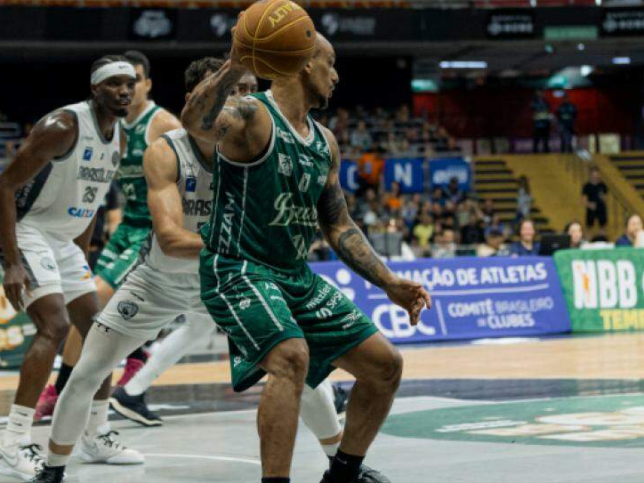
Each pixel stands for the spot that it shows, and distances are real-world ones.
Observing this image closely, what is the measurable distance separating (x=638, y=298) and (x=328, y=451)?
12.8 metres

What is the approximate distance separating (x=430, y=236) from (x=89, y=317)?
16.6 metres

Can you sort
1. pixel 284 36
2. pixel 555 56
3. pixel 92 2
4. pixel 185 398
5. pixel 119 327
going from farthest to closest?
1. pixel 555 56
2. pixel 92 2
3. pixel 185 398
4. pixel 119 327
5. pixel 284 36

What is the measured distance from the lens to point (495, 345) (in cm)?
1667

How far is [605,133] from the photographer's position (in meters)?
41.9

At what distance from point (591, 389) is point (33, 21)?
65.4 feet

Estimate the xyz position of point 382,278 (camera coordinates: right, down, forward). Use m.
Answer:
(0.24, 0.15, 5.79)

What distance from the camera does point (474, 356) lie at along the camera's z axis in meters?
15.2

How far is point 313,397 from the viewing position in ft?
21.5

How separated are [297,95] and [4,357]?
1002cm

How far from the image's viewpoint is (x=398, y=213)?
26.2m

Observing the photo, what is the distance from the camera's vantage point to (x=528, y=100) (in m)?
43.9

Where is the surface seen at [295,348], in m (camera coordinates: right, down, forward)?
(-0.10, 0.40, 5.47)

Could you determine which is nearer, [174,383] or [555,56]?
[174,383]

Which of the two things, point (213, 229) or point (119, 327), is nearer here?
point (213, 229)

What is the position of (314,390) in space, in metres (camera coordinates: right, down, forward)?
(-0.03, 0.67, 6.49)

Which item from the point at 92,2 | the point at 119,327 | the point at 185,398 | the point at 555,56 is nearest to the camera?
the point at 119,327

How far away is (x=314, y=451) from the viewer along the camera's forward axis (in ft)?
26.8

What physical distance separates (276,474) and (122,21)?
2492 centimetres

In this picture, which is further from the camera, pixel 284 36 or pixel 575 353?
pixel 575 353

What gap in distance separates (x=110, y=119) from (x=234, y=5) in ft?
75.9

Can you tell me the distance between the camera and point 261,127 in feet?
18.2

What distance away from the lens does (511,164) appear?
3356 centimetres
